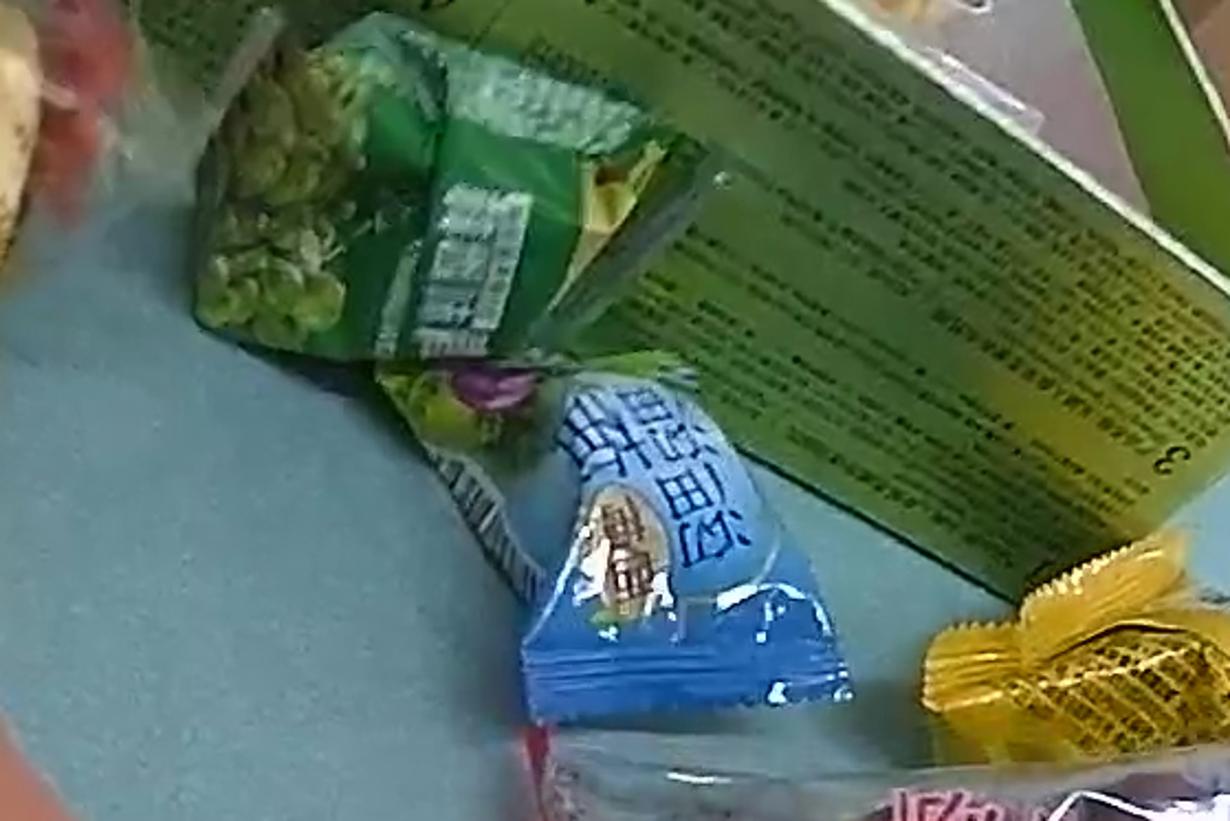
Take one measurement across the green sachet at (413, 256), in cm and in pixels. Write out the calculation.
Real size ≈ 4.2 cm
Edges: (358, 375), (507, 56)
Size in pixels = sqrt((507 - 358)^2 + (375 - 56)^2) = 352 px
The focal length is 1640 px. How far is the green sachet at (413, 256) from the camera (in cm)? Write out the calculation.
Distance = focal length * real size / size in pixels = 1640 * 4.2 / 352 = 19.6 cm
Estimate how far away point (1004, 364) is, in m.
0.240
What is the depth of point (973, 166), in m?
0.215
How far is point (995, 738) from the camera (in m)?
0.221
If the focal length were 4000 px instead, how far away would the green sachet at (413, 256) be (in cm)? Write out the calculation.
Distance = focal length * real size / size in pixels = 4000 * 4.2 / 352 = 47.7 cm
